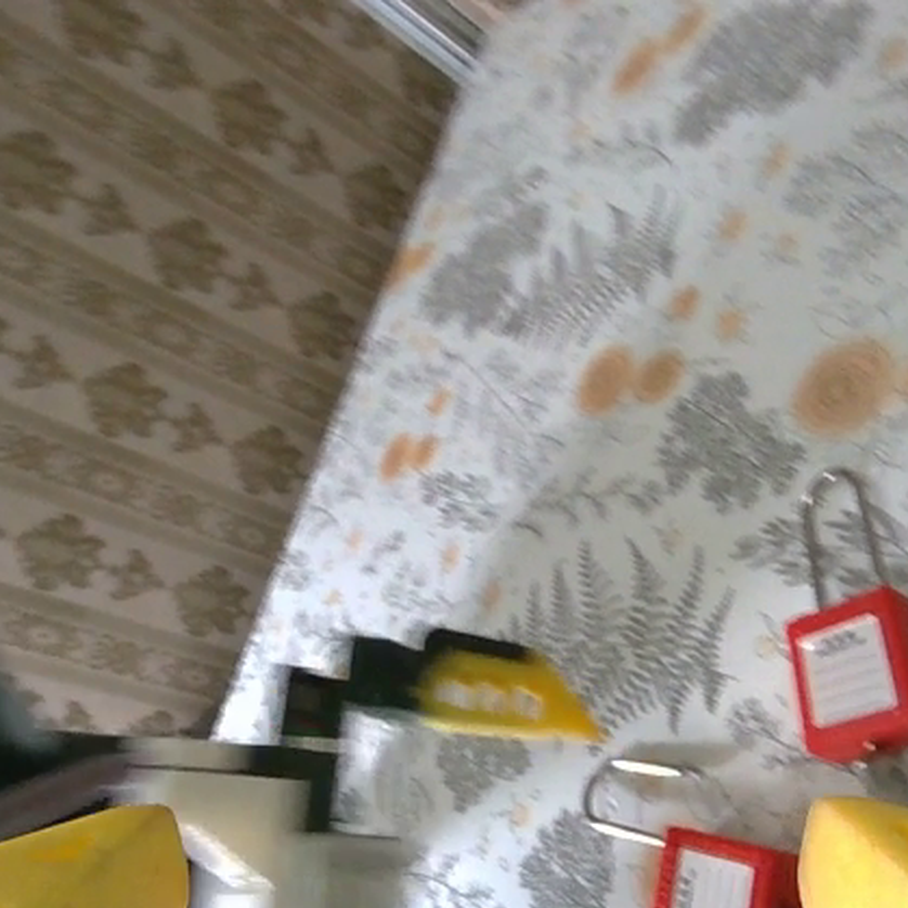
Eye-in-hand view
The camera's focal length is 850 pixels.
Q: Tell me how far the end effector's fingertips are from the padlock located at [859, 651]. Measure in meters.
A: 0.203 m.
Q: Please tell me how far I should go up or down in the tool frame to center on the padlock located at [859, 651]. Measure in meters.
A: Down 0.075 m.
